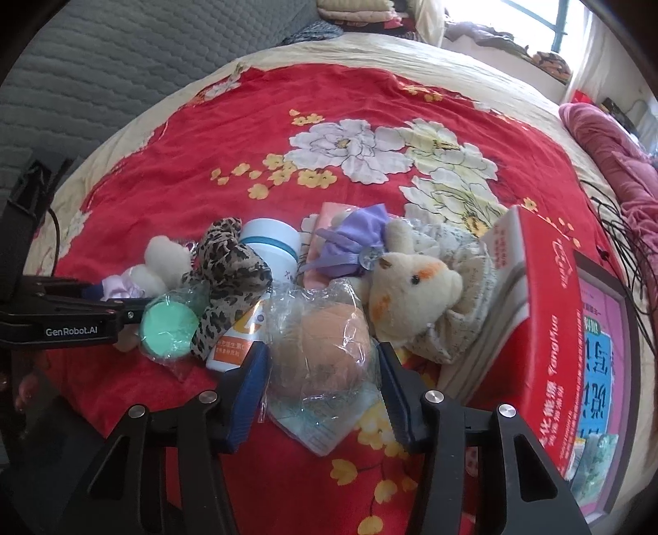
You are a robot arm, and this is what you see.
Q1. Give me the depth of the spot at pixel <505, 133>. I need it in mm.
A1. 327 mm

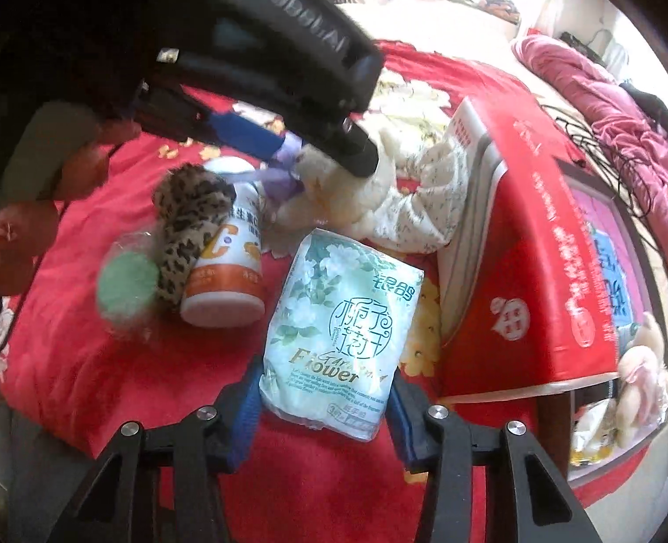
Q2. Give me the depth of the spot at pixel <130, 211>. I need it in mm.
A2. 178 mm

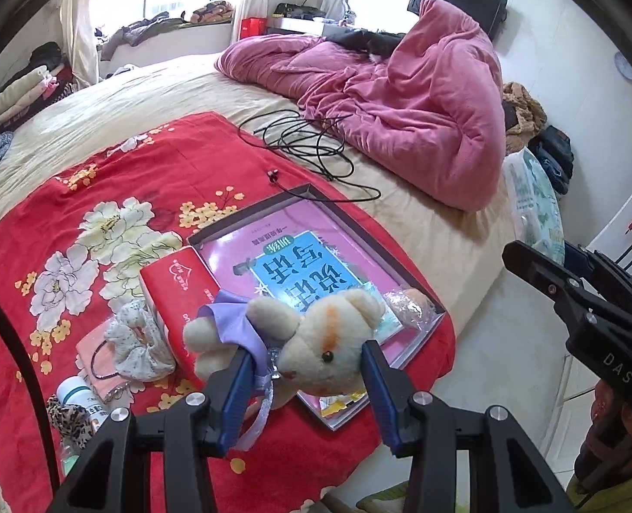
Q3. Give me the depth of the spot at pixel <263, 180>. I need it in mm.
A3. 477 mm

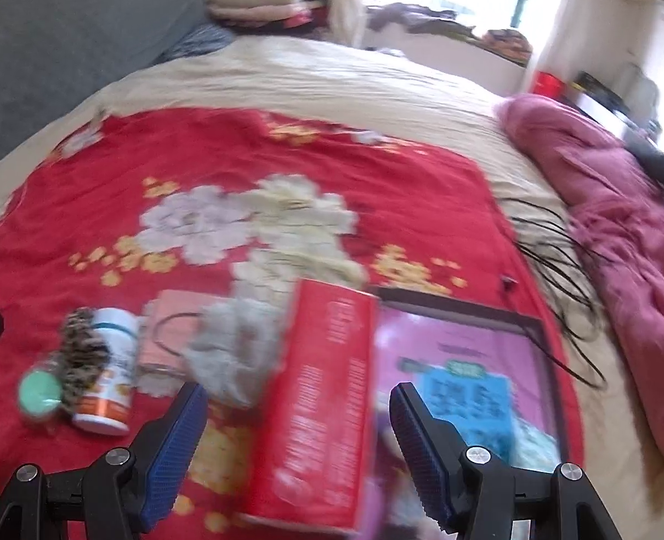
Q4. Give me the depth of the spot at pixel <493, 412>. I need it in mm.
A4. 295 mm

